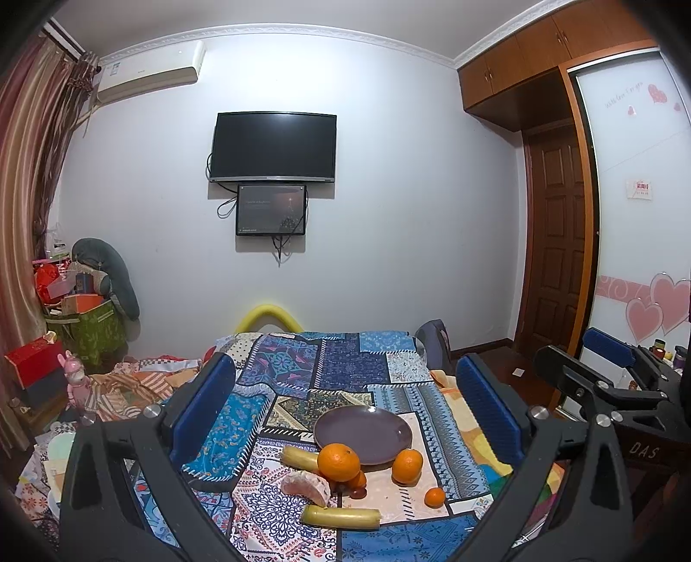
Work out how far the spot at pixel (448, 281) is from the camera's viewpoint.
1.85 m
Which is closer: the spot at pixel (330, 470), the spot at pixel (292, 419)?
The spot at pixel (330, 470)
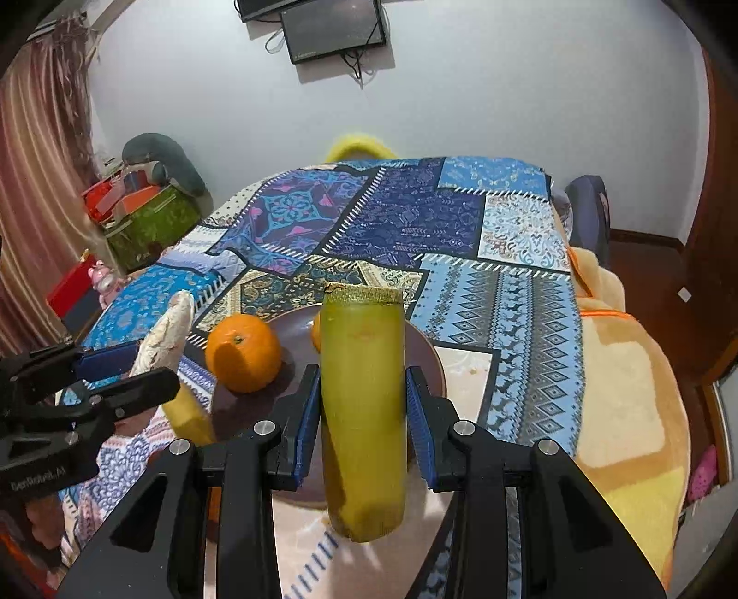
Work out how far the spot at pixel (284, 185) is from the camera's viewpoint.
0.50 m
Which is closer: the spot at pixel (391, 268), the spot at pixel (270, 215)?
The spot at pixel (391, 268)
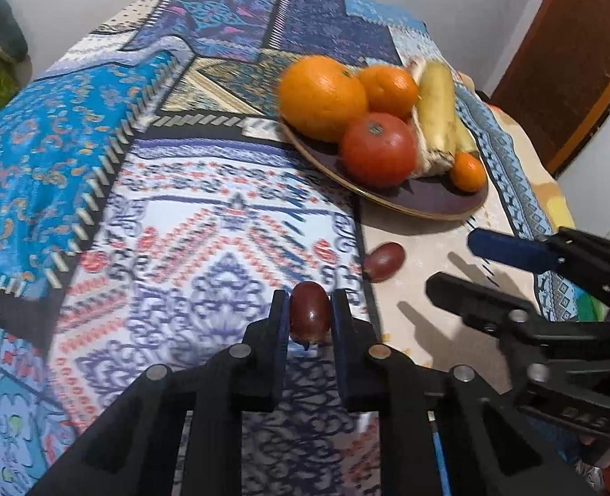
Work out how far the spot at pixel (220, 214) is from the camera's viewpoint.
0.16 m
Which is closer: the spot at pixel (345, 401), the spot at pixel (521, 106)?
The spot at pixel (345, 401)
